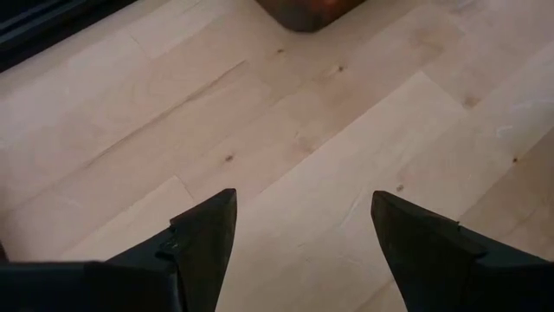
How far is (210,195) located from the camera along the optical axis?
19.3 centimetres

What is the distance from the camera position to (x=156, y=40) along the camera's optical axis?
23.9cm

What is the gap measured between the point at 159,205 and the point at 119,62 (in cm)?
13.0

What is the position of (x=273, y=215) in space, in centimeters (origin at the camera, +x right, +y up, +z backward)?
(-0.3, -3.7, -18.7)

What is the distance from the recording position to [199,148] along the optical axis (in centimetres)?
20.5

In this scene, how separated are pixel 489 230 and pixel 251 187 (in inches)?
6.25

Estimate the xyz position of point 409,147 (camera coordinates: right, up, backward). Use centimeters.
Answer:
(9.4, 0.8, -20.1)

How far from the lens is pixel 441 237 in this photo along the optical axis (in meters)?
0.07

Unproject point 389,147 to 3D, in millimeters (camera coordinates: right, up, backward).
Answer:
(79, 8, -202)

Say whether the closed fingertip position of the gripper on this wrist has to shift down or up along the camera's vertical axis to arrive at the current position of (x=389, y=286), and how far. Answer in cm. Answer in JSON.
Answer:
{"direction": "down", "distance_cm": 5.9}

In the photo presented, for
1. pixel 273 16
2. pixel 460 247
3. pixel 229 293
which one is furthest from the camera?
pixel 273 16

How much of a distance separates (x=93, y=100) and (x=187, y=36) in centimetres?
9.2

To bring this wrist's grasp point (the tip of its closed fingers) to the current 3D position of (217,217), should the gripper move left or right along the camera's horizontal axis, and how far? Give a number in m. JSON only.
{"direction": "left", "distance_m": 0.028}

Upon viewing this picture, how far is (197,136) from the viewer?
208 millimetres

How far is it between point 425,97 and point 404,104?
1.8 cm

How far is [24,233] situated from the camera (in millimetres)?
187

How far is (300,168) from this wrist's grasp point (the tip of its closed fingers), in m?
0.09

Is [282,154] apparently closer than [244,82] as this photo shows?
Yes

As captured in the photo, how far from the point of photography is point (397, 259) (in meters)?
0.09

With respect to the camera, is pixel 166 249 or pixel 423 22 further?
pixel 423 22

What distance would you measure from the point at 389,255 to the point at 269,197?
0.11m

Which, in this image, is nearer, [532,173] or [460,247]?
[460,247]

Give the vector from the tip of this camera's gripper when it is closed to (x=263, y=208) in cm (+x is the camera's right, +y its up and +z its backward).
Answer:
(-2.1, -1.4, -7.9)

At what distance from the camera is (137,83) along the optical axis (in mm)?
225

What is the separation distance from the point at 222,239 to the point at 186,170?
12.2 centimetres

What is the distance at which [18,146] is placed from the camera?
208 mm

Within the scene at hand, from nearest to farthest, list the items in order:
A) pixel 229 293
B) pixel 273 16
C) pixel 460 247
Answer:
pixel 460 247, pixel 229 293, pixel 273 16
